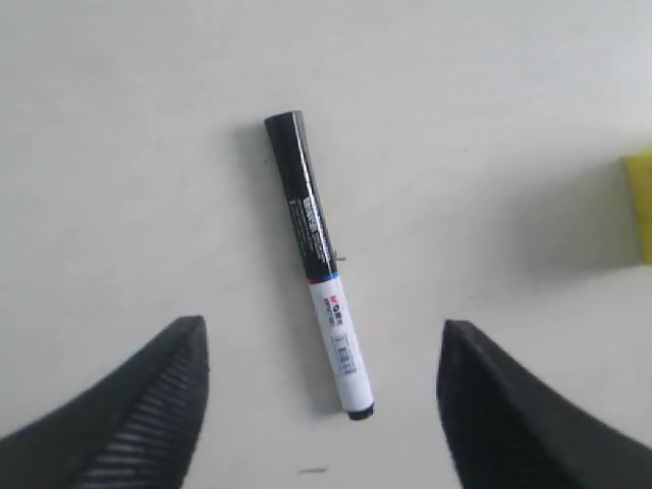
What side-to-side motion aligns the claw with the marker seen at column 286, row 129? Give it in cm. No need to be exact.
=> left: 2
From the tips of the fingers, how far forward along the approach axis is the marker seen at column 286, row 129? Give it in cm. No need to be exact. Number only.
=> 12
